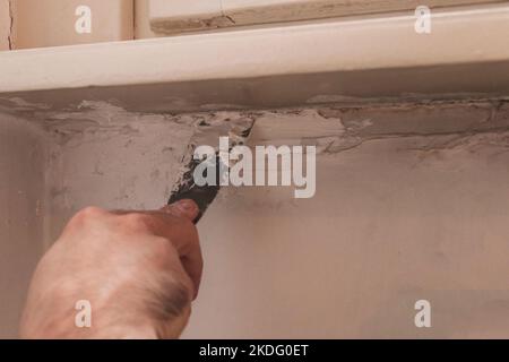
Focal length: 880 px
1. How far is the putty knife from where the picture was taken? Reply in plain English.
The depth is 56.9 cm.
